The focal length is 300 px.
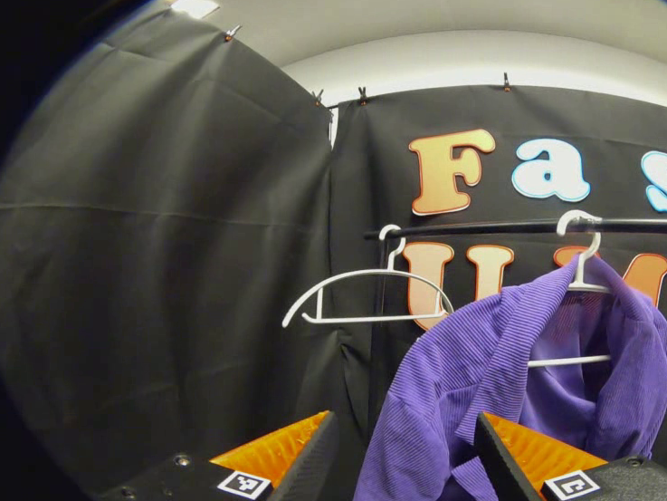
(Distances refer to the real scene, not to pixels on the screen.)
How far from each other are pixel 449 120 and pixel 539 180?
41.1 centimetres

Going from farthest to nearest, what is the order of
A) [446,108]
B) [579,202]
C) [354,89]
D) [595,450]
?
[354,89] → [446,108] → [579,202] → [595,450]

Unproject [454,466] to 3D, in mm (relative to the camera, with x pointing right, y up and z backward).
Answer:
(112, -262, -206)

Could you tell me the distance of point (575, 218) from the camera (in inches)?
9.36

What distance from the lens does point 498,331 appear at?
9.34 inches

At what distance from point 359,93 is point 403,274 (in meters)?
1.13

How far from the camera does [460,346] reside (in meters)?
0.25

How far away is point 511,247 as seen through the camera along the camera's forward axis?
670mm

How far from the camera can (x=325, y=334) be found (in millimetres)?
920

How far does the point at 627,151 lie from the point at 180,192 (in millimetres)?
1222

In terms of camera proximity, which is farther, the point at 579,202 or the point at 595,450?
the point at 579,202

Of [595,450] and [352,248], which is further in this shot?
[352,248]

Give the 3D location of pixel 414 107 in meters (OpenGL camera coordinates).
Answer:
(0.270, 0.645, -0.977)

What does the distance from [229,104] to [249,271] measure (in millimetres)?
528

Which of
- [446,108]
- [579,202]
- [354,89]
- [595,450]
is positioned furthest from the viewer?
[354,89]

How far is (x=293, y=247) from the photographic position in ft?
2.87

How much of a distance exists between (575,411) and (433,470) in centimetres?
19.3

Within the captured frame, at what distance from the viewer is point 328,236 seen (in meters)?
1.04

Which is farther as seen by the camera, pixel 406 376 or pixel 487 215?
pixel 487 215

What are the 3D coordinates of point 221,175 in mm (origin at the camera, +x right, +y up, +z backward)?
(-288, 212, -663)

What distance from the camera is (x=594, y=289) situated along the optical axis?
216 mm

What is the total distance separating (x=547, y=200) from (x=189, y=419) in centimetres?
108.9

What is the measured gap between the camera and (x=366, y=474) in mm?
256
